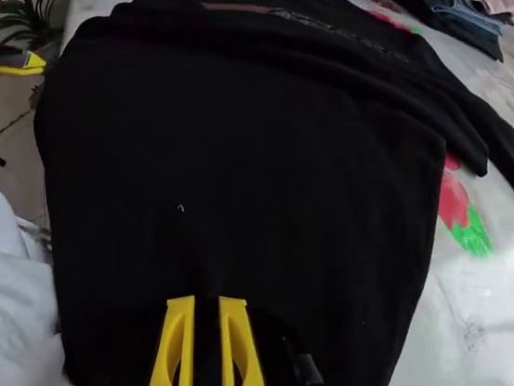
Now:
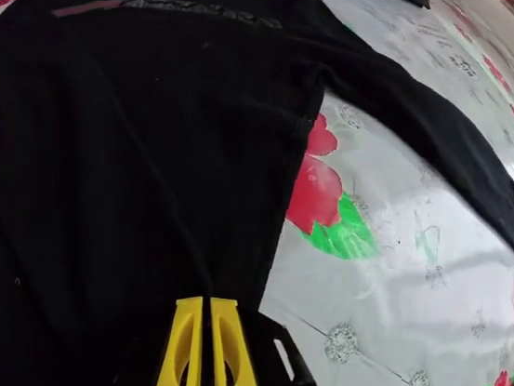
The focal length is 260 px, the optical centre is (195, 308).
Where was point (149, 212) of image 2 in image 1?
[334, 176]
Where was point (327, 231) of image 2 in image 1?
[463, 231]
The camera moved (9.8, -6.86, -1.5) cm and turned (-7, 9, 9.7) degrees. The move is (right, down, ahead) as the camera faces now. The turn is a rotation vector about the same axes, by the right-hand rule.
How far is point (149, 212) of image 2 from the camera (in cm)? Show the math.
Same point in image 1: (334, 176)
Lens distortion: too large to triangulate
Depth by eye ≈ 18.9 cm
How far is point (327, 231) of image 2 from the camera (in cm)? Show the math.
Same point in image 1: (463, 231)
Lens distortion: too large to triangulate
Depth by eye ≈ 20.1 cm
